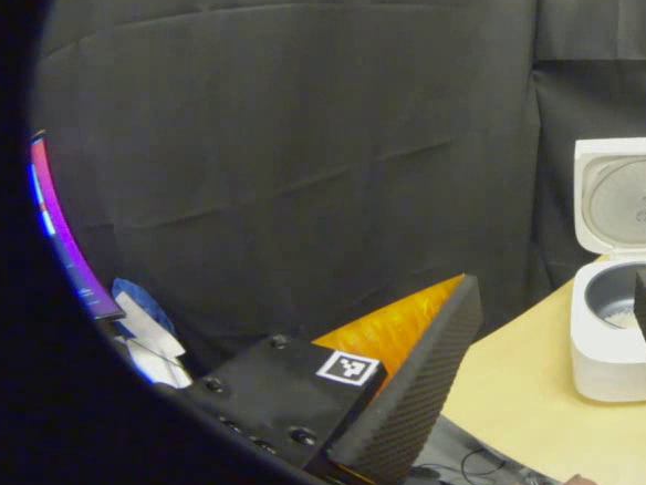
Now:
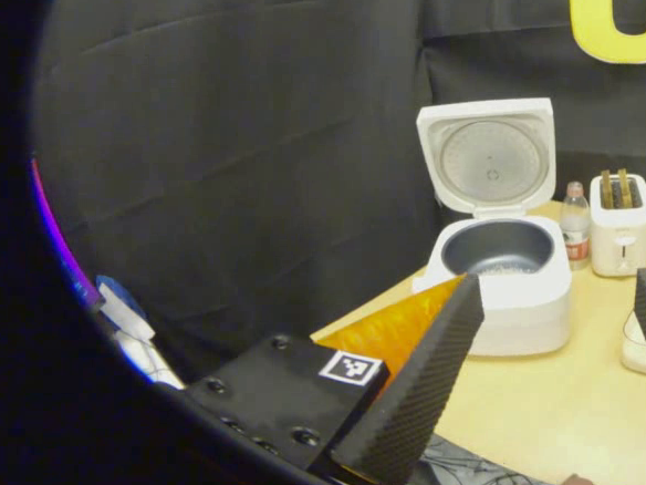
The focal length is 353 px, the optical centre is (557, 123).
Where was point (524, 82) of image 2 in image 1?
[643, 115]
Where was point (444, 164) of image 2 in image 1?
[592, 203]
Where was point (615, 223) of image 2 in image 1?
out of view
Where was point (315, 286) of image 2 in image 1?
hidden
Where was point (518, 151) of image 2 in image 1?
out of view
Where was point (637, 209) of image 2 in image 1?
out of view
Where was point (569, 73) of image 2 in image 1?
out of view
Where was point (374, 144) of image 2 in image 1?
[476, 168]
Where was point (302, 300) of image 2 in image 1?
hidden
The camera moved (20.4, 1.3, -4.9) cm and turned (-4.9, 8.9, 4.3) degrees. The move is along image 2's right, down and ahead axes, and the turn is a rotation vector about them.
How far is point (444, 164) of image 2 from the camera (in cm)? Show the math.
Match in image 1: (592, 203)
Lens distortion: too large to triangulate
Depth ≈ 68.0 cm
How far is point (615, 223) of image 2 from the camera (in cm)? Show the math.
Match in image 1: out of view, so can't triangulate
Depth ≈ 68.0 cm
